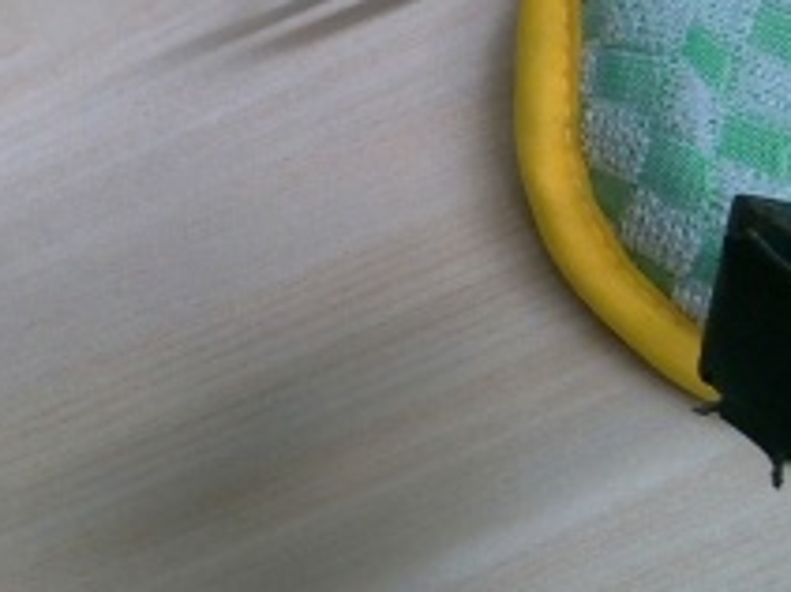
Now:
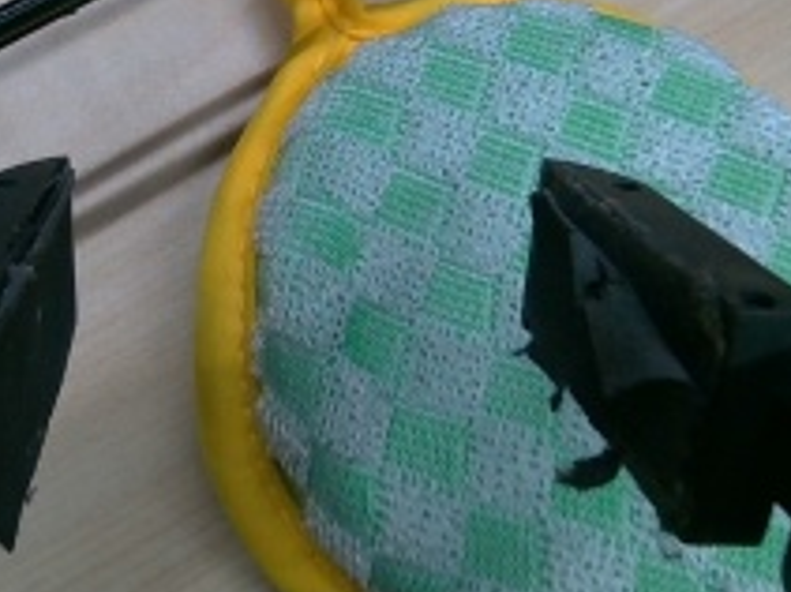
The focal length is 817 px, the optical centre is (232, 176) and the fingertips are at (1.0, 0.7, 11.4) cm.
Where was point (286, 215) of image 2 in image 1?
out of view
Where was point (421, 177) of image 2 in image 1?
out of view
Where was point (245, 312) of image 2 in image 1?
[572, 48]
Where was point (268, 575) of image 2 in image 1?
[574, 283]
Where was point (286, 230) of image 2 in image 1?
out of view
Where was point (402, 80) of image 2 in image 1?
out of view
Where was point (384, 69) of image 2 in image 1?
out of view
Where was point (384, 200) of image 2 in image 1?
out of view
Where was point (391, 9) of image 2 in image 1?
out of view
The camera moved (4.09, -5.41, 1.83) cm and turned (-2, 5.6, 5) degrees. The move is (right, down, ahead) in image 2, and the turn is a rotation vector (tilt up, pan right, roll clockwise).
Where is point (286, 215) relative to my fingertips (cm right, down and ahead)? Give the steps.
Same point in image 1: out of view, so can't triangulate
Depth by eye ≈ 12.5 cm
Right of the camera = (x - centre x) * depth / focal length = (286 - 232) * 12.5 / 817 = 0.8 cm
Down from the camera = (y - centre y) * depth / focal length = (215 - 176) * 12.5 / 817 = 0.6 cm
From the fingertips = (right, down, depth) - fingertips = (0.8, 0.6, 12.5) - (1.0, 0.7, 11.4) = (-0.2, -0.1, 1.1) cm
Between the fingers? maybe
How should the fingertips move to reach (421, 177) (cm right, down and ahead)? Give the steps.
Same point in image 1: out of view, so can't triangulate
Depth by eye ≈ 12.7 cm
Right of the camera = (x - centre x) * depth / focal length = (421 - 232) * 12.7 / 817 = 2.9 cm
Down from the camera = (y - centre y) * depth / focal length = (177 - 176) * 12.7 / 817 = 0.0 cm
From the fingertips = (right, down, depth) - fingertips = (2.9, 0.0, 12.7) - (1.0, 0.7, 11.4) = (1.9, -0.7, 1.3) cm
Between the fingers? no
